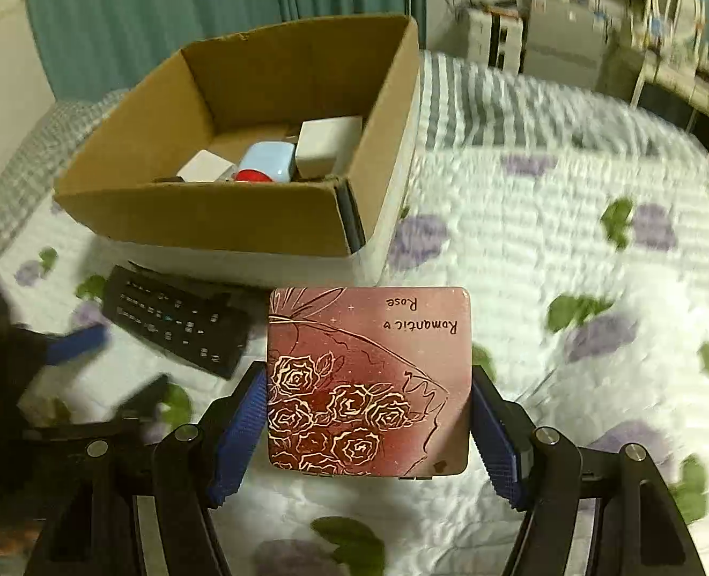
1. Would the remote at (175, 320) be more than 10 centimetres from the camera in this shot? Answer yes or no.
yes
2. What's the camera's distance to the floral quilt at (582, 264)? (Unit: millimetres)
190 millimetres
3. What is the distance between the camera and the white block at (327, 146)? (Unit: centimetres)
23.0 centimetres
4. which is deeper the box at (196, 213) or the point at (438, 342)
the box at (196, 213)
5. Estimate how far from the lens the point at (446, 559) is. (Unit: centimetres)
11.3 centimetres
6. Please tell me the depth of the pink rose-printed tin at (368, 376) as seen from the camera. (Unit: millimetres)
102 millimetres
